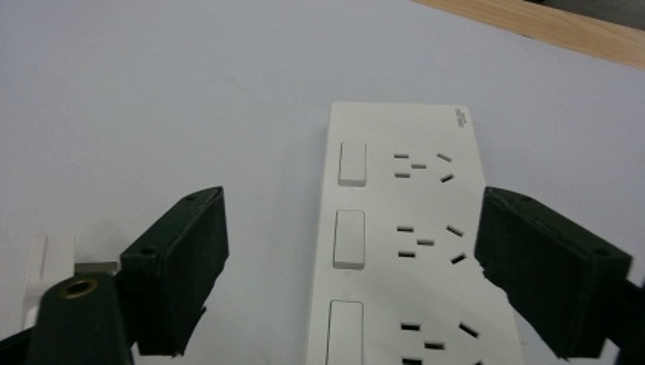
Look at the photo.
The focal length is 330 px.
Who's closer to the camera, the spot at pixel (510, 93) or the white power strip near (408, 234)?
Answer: the white power strip near (408, 234)
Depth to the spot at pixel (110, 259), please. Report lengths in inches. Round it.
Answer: 7 inches
